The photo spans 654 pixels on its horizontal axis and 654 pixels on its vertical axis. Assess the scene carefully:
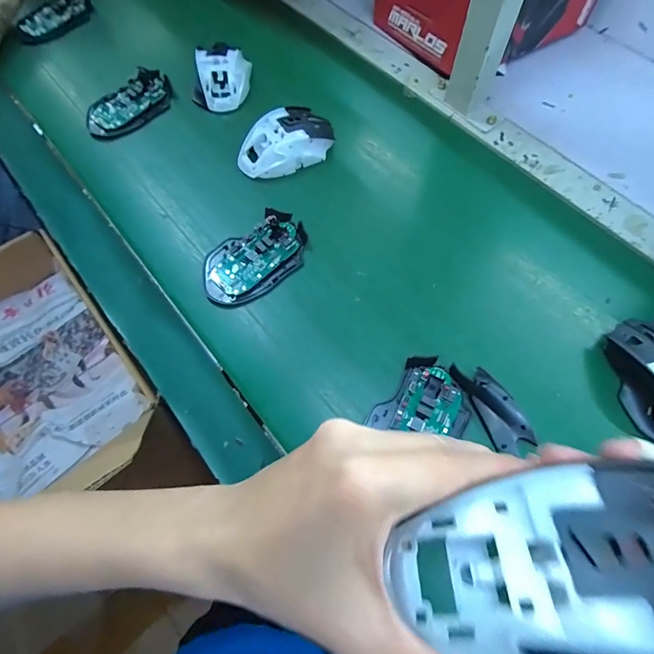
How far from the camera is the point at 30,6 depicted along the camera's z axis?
0.558 meters

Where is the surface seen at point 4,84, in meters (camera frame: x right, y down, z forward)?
(-0.422, -0.318, 0.517)

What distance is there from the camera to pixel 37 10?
0.566 meters

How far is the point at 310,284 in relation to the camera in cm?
39.6

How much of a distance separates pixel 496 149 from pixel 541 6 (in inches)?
7.55

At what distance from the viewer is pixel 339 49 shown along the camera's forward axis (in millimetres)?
551

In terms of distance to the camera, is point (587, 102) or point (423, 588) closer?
point (423, 588)

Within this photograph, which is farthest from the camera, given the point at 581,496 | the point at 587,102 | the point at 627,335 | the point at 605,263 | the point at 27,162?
the point at 587,102

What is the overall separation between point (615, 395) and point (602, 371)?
0.023 m

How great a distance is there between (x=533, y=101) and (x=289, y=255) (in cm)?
38.7

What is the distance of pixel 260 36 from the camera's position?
556mm

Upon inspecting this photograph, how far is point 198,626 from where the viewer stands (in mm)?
417

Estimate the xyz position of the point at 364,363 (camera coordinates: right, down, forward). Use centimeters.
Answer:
(3.6, 3.4, 37.6)

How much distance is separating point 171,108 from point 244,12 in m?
0.223

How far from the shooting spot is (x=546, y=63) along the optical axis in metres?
0.539

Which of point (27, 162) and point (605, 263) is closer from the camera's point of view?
point (605, 263)

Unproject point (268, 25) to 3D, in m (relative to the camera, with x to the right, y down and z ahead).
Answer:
(-0.085, -0.437, 0.571)

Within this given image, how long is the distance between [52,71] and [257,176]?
35.6cm

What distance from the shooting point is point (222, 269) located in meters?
0.392

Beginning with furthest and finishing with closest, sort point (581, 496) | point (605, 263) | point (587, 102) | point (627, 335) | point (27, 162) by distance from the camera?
point (587, 102) > point (27, 162) > point (605, 263) > point (627, 335) > point (581, 496)

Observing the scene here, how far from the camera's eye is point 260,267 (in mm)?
390

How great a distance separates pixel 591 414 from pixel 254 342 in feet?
0.996

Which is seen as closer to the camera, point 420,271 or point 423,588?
point 423,588
